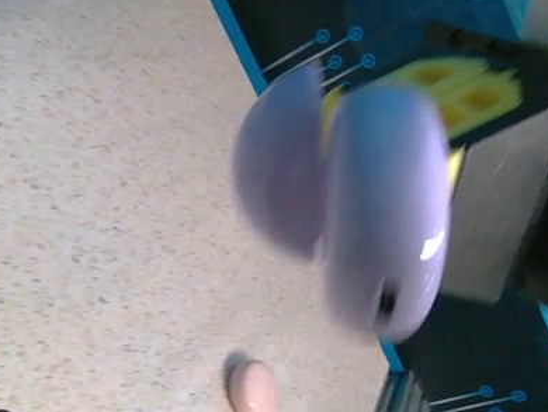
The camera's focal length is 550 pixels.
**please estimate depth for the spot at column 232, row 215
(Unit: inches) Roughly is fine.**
21

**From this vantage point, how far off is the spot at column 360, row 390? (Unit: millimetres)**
627

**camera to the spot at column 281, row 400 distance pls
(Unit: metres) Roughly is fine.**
0.49

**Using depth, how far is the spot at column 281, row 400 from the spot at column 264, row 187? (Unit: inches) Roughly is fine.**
17

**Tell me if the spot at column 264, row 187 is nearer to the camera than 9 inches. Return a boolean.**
true

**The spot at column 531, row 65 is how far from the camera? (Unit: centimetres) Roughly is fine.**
14

